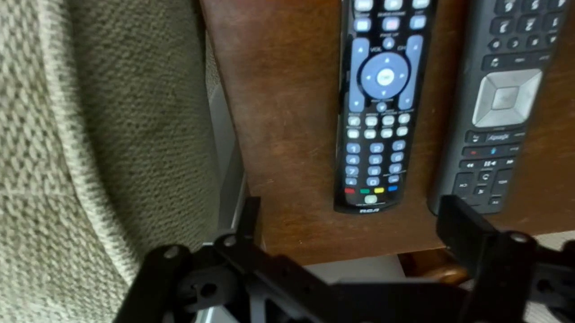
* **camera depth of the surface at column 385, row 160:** 20.8 centimeters
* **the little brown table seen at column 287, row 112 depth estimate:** 21.7 centimeters
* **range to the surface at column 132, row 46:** 13.0 centimeters
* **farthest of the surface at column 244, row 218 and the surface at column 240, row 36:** the surface at column 240, row 36
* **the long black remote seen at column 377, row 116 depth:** 19.0 centimeters
